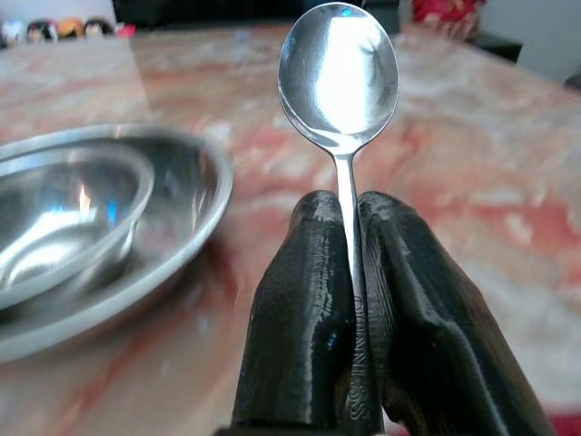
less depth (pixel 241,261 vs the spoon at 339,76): the spoon at 339,76
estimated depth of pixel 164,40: 28.0 in
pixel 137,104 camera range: 15.5 in
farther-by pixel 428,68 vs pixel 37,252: 11.7 in
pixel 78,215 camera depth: 7.7 in
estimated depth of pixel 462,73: 18.1 in
